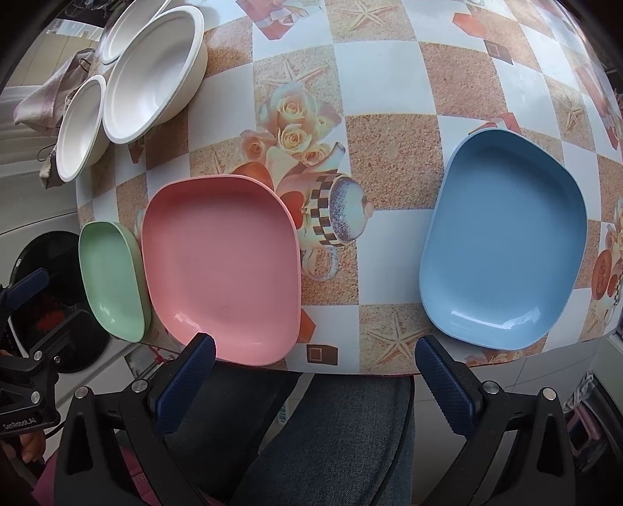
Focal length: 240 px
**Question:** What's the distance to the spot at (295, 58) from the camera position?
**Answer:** 15.5 cm, roughly.

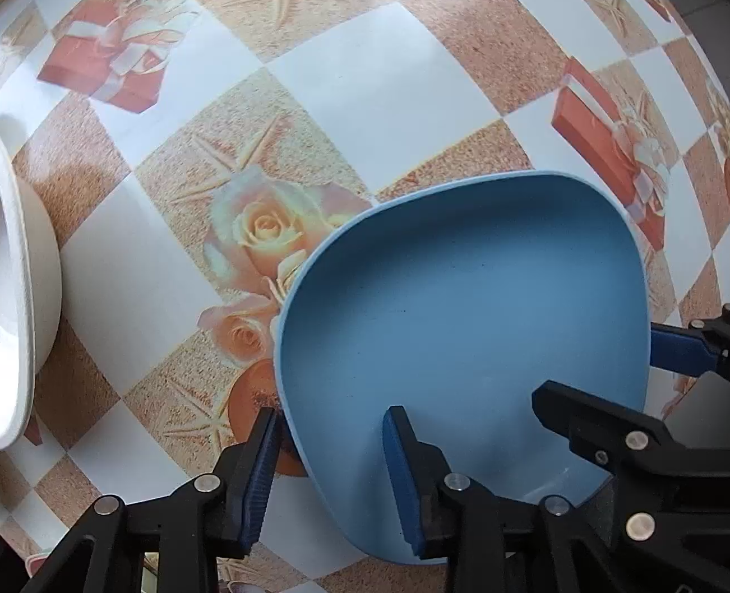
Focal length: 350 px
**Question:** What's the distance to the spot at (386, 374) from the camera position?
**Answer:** 19.1 cm, roughly.

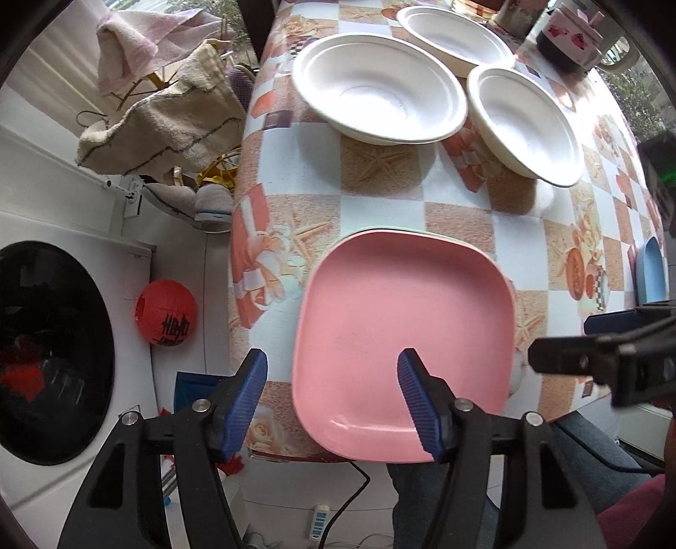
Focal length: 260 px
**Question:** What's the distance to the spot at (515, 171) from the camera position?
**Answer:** 16.4 cm, roughly.

